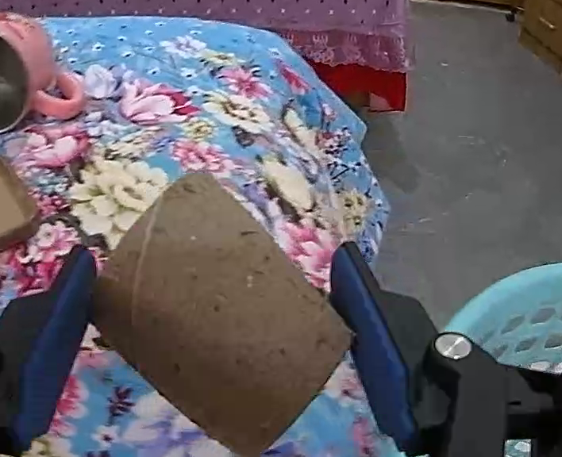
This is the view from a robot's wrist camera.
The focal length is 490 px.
Pixel (557, 322) to pixel (98, 52), how far?
1: 16 cm
2: 60 cm
3: 38 cm
4: 24 cm
3
For this image, determine the depth of pixel (98, 52).
1: 20 cm
2: 35 cm
2
What distance separates pixel (557, 322) from the camera?
1: 13 cm
2: 25 cm
2
Where along the depth axis is pixel (513, 1), counting from the camera?
1: 125 cm
2: 67 cm
3: 234 cm
4: 36 cm
3
